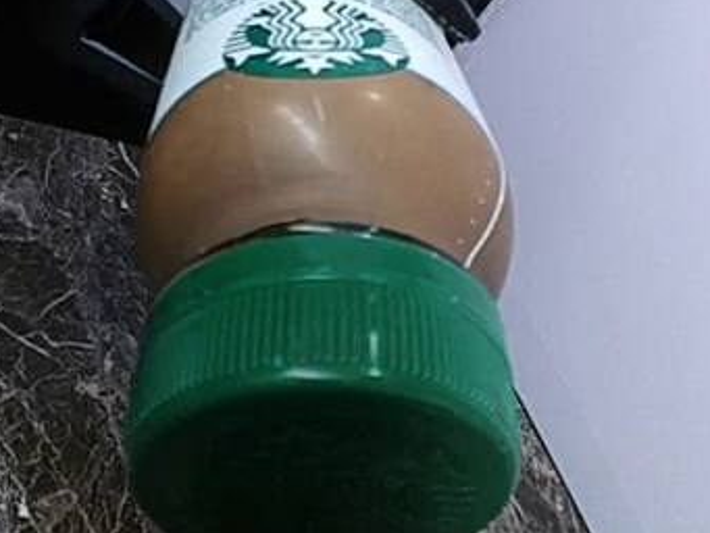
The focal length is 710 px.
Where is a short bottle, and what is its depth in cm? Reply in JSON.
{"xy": [325, 411], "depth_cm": 5.5}
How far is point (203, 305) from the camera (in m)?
0.06
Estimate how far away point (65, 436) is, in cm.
39.6
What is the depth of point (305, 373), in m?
0.05
